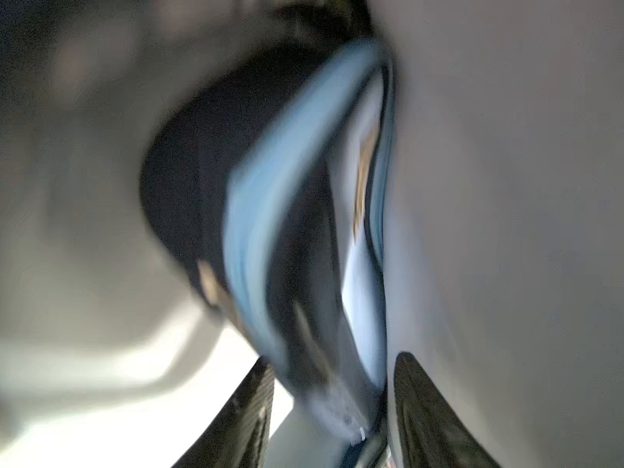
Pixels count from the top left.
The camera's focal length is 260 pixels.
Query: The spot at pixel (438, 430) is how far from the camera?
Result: 0.062m
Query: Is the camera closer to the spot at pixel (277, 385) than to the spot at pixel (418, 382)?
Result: no
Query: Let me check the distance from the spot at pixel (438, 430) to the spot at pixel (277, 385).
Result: 0.143m
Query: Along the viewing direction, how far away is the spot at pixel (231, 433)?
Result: 0.067m
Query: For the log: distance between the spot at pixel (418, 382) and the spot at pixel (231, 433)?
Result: 0.052m
